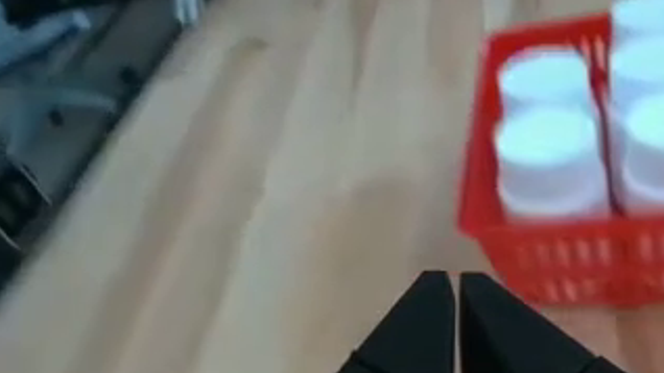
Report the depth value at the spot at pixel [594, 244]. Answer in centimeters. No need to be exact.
Maybe 23 cm.
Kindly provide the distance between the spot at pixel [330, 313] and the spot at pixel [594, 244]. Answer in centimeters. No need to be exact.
They're about 12 cm apart.
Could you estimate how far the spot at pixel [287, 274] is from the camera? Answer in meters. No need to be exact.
It's about 0.34 m away.
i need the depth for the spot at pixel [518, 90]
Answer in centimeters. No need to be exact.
That's 26 cm.
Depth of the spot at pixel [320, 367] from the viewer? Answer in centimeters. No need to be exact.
Looks like 28 cm.
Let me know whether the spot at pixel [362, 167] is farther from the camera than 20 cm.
Yes.
